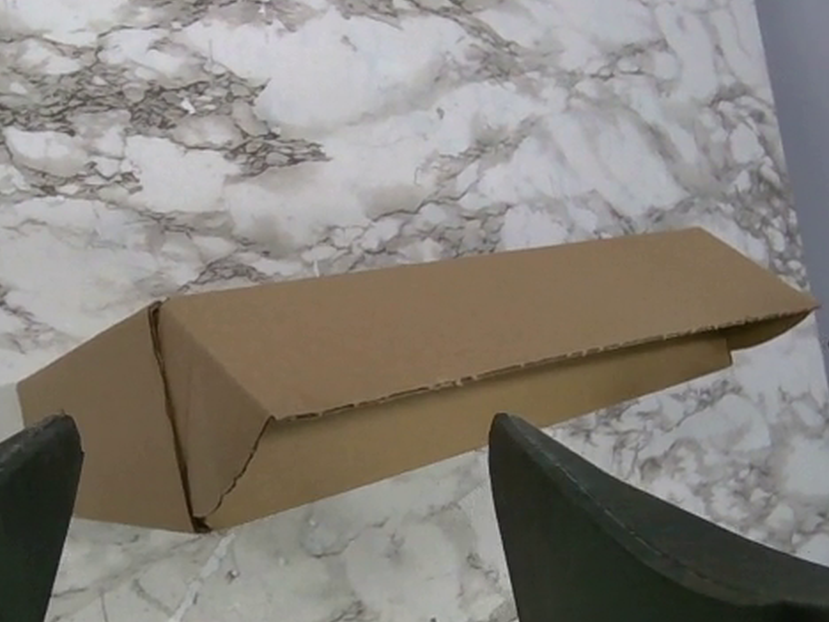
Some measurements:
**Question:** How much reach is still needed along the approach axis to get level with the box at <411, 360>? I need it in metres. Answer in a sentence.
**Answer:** In the pointing direction, the distance still to close between the jaws and the box at <411, 360> is 0.043 metres.

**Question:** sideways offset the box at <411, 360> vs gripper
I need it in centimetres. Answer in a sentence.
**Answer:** The side offset from the fingertips to the box at <411, 360> works out to 3.2 centimetres right.

